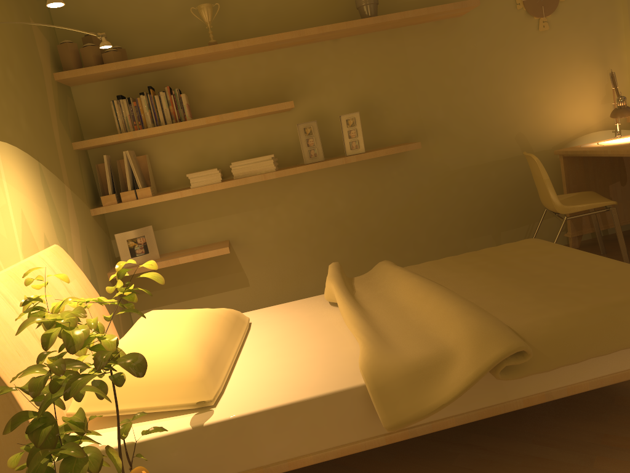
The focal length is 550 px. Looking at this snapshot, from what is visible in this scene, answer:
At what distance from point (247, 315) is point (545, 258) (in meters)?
1.36

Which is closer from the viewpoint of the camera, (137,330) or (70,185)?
(137,330)

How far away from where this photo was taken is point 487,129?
386cm

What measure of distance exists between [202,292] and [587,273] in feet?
8.08

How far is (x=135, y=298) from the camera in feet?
5.03

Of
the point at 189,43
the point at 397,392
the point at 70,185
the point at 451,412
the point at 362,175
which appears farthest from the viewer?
the point at 362,175

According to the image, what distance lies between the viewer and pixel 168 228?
3.64m

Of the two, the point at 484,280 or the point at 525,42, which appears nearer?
the point at 484,280

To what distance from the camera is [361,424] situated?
166cm

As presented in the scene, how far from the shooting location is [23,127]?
8.16ft

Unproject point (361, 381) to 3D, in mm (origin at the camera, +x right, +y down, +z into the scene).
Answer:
(141, 441, 1660)

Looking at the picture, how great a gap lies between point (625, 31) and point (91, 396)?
13.6 feet

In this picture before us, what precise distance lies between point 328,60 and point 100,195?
1.74m

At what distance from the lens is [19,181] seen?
7.60 feet

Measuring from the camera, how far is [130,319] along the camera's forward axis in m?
3.65

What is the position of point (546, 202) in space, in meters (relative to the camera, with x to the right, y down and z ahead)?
(1.42, -0.21, 3.35)

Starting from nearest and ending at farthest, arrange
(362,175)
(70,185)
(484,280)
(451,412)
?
(451,412)
(484,280)
(70,185)
(362,175)

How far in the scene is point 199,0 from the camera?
346 cm

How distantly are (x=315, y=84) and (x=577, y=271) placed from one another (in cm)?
215

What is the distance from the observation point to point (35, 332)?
5.89ft

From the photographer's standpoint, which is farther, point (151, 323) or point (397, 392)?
point (151, 323)

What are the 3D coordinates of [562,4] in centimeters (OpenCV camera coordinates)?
(172, -161, 380)

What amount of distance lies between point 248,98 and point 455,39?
1476 millimetres
